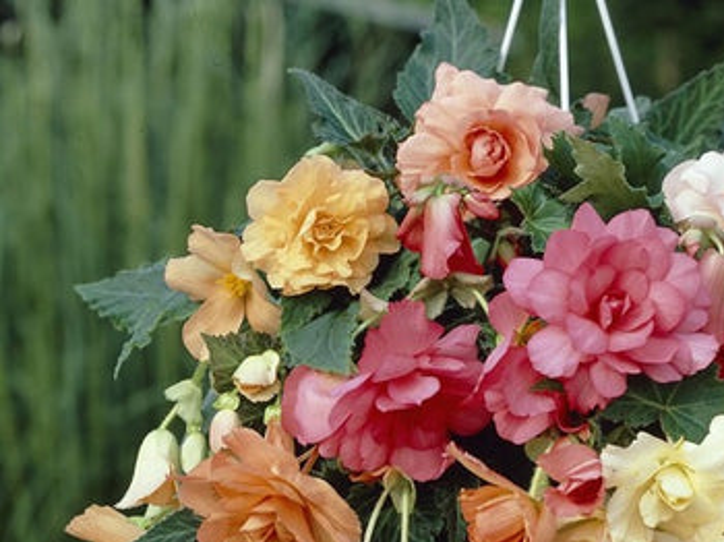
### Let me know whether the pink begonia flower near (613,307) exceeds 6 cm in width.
Yes.

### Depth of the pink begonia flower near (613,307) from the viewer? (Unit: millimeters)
1178 mm.

